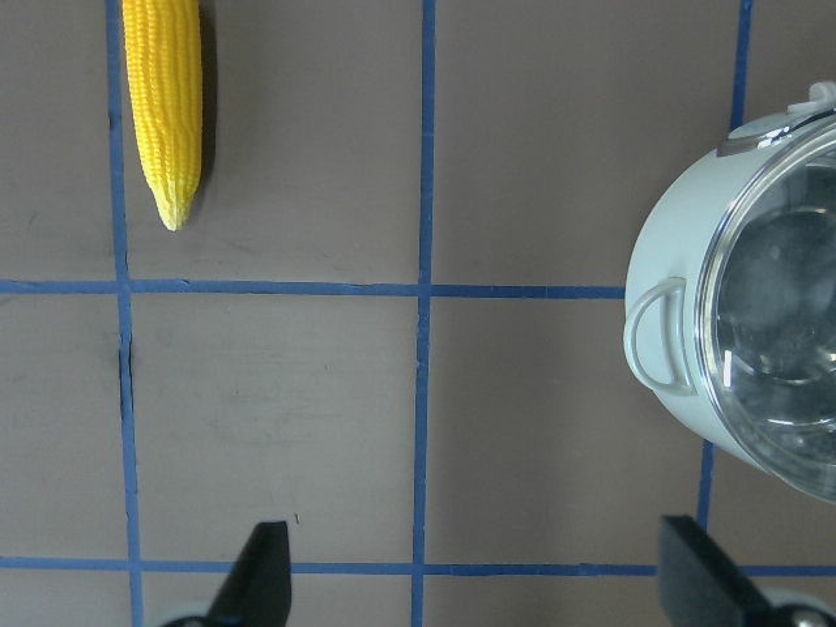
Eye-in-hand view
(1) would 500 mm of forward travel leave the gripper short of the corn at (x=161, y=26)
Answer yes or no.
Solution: no
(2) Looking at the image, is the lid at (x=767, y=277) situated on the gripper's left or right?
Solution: right
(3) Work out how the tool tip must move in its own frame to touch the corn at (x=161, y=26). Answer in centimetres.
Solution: left by 19.4 cm, up by 23.0 cm and forward by 28.4 cm
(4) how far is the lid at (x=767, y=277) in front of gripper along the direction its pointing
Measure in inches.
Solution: 11.6 in
